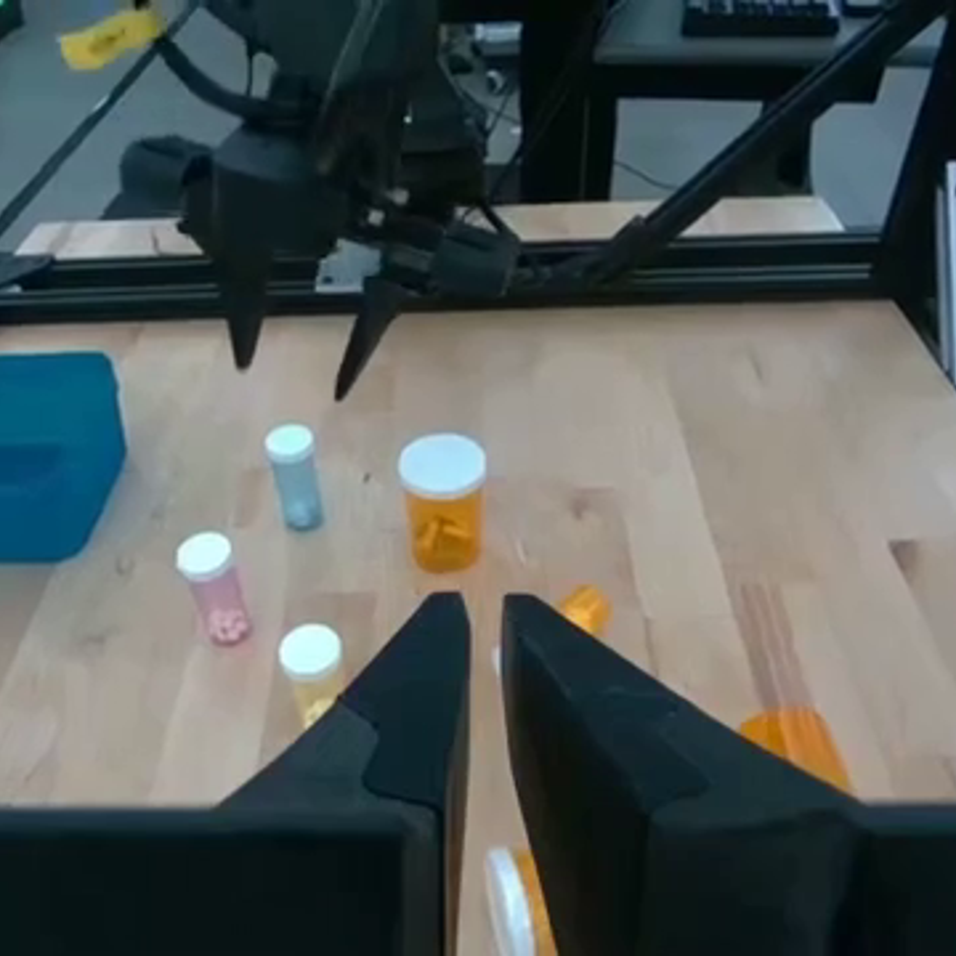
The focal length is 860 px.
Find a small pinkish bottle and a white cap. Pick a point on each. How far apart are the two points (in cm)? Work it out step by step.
Small pinkish bottle: pixel (203, 556), depth ~ 41.2 cm
White cap: pixel (439, 466), depth ~ 44.3 cm
Gap in the image plane ~ 12.2 cm
Depth gap = 44.3 - 41.2 = 3.1 cm
Distance = sqrt(gap in the image plane**2 + depth gap**2) = sqrt(12.2**2 + 3.1**2) = 12.6 cm
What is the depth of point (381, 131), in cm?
34.0
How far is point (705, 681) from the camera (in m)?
0.412
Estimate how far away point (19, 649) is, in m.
0.453
